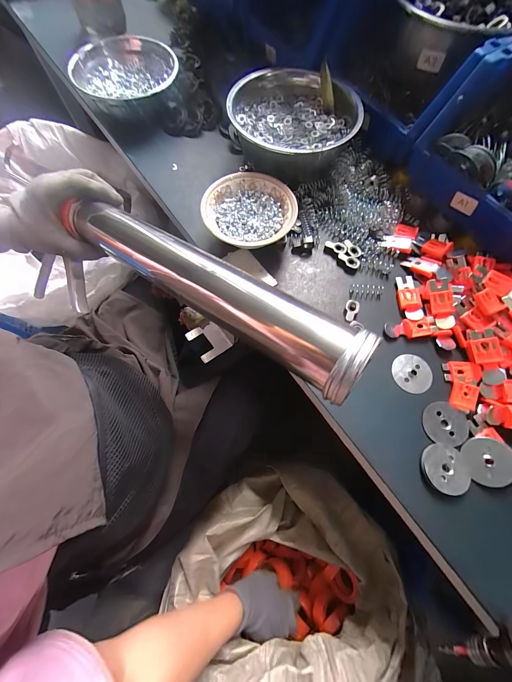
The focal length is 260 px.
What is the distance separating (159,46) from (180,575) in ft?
2.85

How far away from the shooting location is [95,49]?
415 millimetres

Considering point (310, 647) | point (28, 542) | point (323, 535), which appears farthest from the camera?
point (323, 535)

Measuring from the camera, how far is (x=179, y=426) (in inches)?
15.97

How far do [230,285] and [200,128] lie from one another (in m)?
0.40

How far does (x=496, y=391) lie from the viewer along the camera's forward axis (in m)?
0.30

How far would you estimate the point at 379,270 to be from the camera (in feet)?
1.19

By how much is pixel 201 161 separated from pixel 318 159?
0.19 metres

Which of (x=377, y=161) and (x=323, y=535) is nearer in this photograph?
(x=377, y=161)

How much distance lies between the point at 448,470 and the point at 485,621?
152 millimetres

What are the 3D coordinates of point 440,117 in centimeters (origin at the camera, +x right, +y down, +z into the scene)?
(22.3, -27.1, 31.9)

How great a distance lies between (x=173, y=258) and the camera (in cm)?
24.8

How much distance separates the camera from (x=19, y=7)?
0.55 metres

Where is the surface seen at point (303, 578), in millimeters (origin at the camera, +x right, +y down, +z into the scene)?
(94, 469, 520)

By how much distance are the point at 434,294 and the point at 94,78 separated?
619 millimetres

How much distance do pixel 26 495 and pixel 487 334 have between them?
17.78 inches

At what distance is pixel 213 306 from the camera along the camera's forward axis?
0.23m

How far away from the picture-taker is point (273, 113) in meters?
0.40

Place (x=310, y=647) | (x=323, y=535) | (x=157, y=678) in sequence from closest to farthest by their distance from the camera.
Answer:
(x=157, y=678)
(x=310, y=647)
(x=323, y=535)

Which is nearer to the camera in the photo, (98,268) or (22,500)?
(22,500)

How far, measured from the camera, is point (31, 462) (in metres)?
0.20

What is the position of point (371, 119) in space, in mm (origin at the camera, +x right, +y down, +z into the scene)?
(166, -319, 379)

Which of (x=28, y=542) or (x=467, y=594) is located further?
(x=467, y=594)
